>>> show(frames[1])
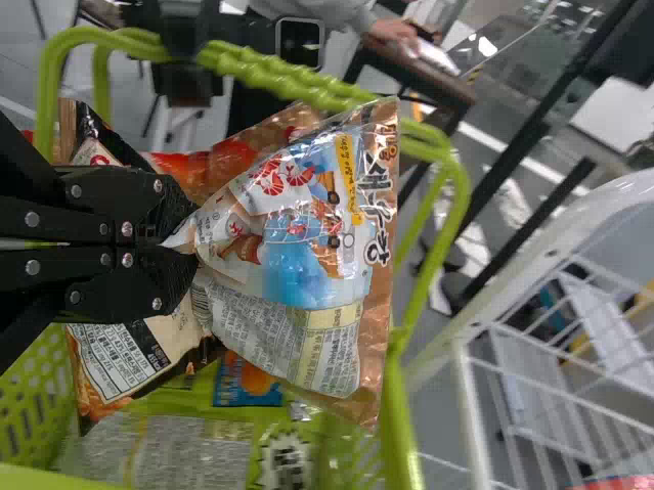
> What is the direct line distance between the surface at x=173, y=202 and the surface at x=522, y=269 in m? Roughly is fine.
0.21m
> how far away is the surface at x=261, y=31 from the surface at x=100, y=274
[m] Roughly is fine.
0.30m
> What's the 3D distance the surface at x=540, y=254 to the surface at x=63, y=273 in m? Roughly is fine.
0.25m
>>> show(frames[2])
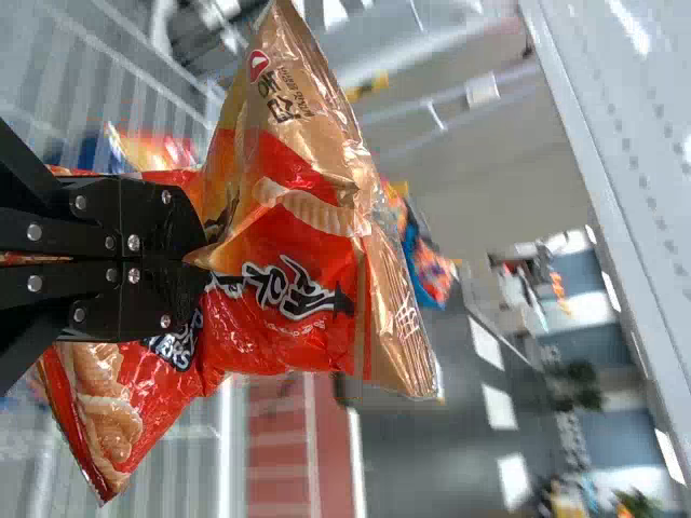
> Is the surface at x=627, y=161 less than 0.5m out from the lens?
yes
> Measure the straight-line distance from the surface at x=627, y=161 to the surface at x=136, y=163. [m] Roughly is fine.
0.42m
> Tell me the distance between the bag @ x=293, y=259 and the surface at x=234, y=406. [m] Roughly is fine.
0.31m
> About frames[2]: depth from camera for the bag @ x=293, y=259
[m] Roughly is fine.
0.15m
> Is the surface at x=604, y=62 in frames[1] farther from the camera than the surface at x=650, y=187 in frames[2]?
yes
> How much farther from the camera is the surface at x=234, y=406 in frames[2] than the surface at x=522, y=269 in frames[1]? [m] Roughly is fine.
0.15m
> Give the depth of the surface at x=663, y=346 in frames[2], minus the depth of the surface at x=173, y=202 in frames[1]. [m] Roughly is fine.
0.06m
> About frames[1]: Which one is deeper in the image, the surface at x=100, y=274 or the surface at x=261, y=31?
the surface at x=261, y=31
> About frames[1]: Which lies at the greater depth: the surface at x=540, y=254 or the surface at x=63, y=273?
the surface at x=540, y=254
